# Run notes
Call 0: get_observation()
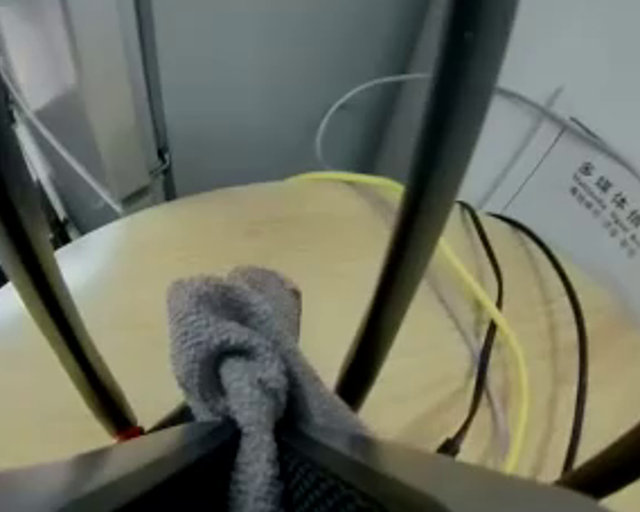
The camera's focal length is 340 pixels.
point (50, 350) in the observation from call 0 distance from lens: 138 millimetres.
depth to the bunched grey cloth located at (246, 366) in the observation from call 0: 101 millimetres.
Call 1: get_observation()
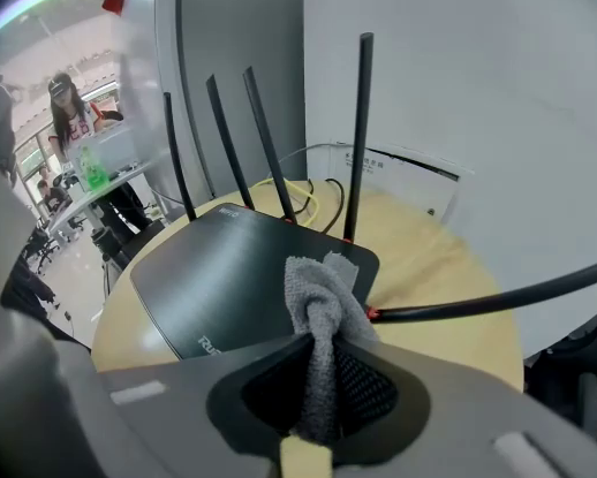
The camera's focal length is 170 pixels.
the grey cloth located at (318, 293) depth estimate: 108 millimetres.
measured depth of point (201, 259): 175 millimetres.
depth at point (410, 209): 299 millimetres.
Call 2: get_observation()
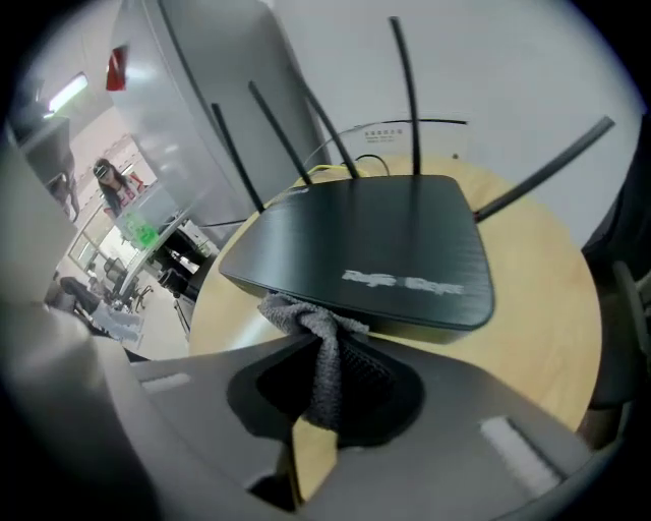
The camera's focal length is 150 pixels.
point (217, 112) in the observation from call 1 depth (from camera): 193 millimetres.
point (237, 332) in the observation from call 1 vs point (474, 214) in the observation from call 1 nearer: Point (237, 332) in the observation from call 1.
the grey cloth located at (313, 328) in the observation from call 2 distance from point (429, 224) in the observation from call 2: 114 millimetres.
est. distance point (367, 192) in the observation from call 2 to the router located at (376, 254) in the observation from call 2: 88 millimetres.
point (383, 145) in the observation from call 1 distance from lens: 322 millimetres.
